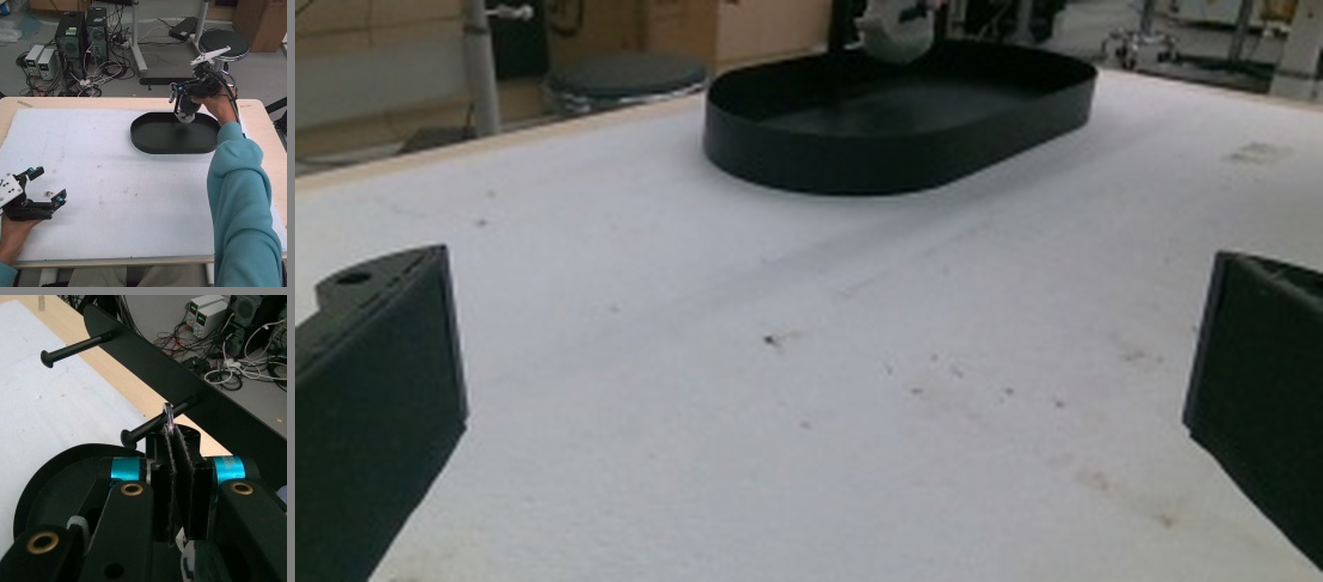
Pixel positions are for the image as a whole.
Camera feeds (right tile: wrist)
distance the small pale toy at (x=897, y=25) to pixel (x=1055, y=356): 0.291 m.
estimated depth of the small pale toy at (x=897, y=25): 0.475 m.
pixel (x=760, y=386)–pixel (x=934, y=181) distance: 0.188 m.
farther one between pixel (x=634, y=100) and pixel (x=760, y=386): Pixel (x=634, y=100).
pixel (x=297, y=281) depth (from camera): 0.271 m.
pixel (x=934, y=181) observed depth: 0.381 m.
